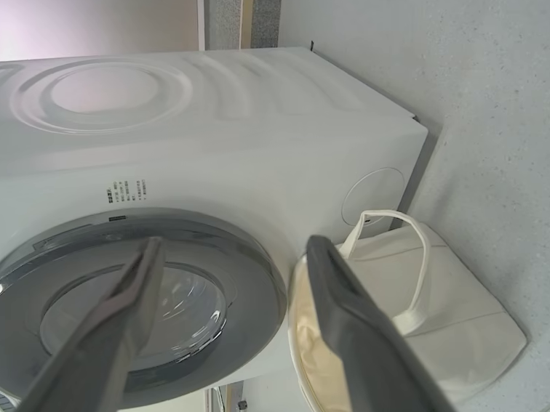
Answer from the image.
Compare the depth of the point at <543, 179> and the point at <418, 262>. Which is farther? The point at <418, 262>
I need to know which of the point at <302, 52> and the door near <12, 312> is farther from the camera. The point at <302, 52>
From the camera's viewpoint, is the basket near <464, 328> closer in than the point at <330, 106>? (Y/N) Y
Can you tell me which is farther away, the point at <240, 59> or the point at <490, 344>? The point at <240, 59>
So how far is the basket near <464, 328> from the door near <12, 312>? 57.0 centimeters
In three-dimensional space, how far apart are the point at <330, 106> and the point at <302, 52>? 29.9 centimeters
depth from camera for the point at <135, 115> 49.3 centimeters
